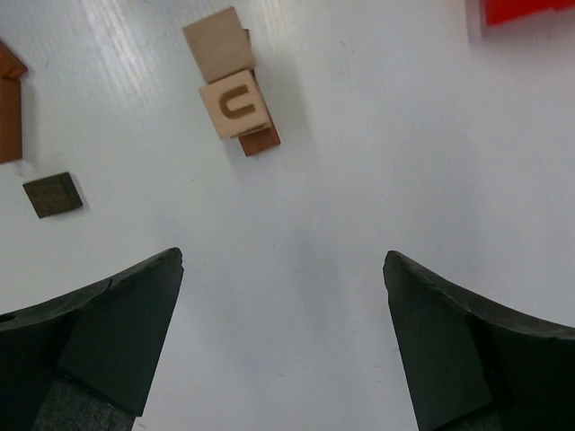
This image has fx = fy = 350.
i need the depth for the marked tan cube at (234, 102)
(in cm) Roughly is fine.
19 cm.
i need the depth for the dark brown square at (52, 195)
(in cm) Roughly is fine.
27 cm.
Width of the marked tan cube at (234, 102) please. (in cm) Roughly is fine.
3 cm.
